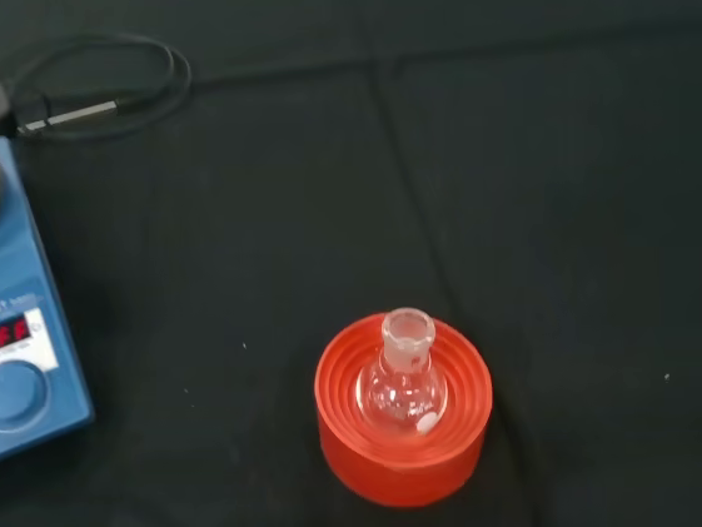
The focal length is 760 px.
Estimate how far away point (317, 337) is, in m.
0.495
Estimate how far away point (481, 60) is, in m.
0.693
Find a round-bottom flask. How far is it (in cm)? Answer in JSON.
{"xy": [402, 384], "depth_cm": 40.1}
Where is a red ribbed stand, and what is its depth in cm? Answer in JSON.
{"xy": [403, 433], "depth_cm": 40.6}
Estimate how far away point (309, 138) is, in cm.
63.1
